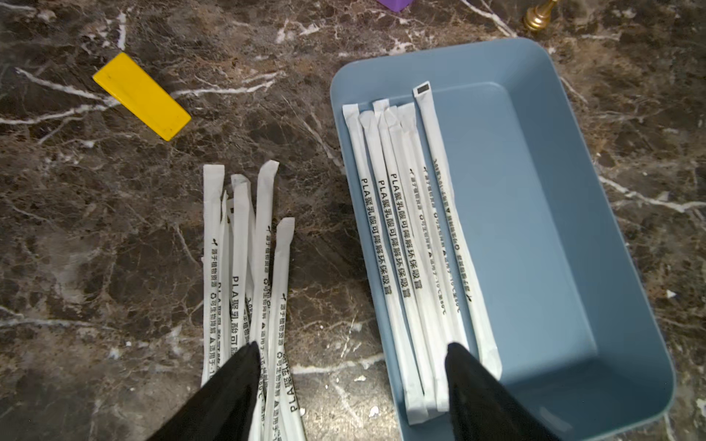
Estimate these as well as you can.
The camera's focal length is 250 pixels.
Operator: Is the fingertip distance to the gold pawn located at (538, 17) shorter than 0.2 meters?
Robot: No.
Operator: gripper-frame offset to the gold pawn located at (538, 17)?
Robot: 0.195 meters to the right; 0.142 meters up; 0.245 meters forward.
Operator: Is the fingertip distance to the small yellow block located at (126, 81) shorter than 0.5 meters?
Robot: Yes.
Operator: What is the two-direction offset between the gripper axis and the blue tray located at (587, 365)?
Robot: 0.191 meters to the right; 0.101 meters down.
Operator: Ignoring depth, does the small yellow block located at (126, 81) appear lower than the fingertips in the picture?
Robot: No.
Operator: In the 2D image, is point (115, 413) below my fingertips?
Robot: Yes.
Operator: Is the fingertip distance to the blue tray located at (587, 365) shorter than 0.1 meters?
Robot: No.
